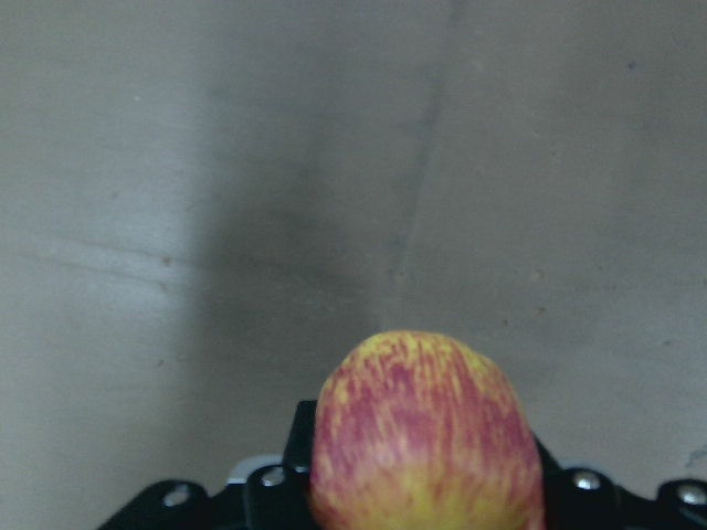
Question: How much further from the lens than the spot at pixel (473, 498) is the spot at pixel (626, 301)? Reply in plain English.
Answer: That's about 3 inches.

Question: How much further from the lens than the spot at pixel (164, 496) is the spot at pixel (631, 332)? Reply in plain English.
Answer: That's about 3 inches.

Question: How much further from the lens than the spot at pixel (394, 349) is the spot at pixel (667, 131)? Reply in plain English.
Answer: That's about 1 inch.

